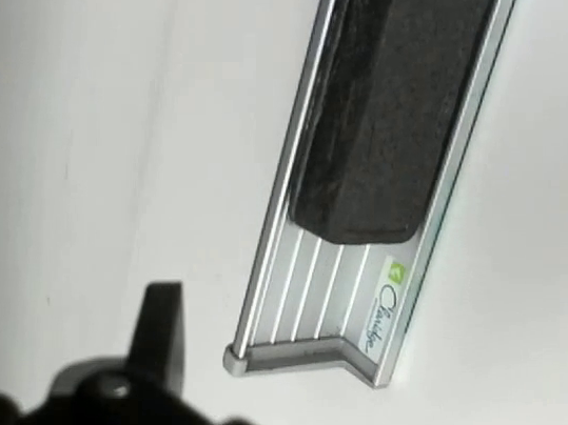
1. How far back from the lens is pixel column 49, row 282? Give it in cm.
Roughly 72.8 centimeters from the viewpoint.
2. What's the distance to the metal tray at column 319, row 296 from the camera position? Give it in cm.
The metal tray at column 319, row 296 sits about 34.8 centimeters away.
3. Camera-to-raised end cap at column 302, row 357 range? Give it in cm.
Roughly 35.4 centimeters.
4. What's the length of the vector from the raised end cap at column 302, row 357 to pixel column 188, row 123? Give it in cm.
Approximately 21.6 centimeters.
5. Can you measure the eraser at column 398, row 77 to the metal tray at column 319, row 296? Give it in cm.
Best guess: 11.1 centimeters.
6. How long would a straight line from pixel column 322, row 33 to pixel column 371, row 277 be? Give it in cm.
Around 11.6 centimeters, point to point.
7. Need depth of the eraser at column 398, row 77 from the camera. Give it in cm.
About 28.4 centimeters from the camera.
8. From the camera, how far is pixel column 188, row 123? Give it in cm.
Looks like 51.3 centimeters.
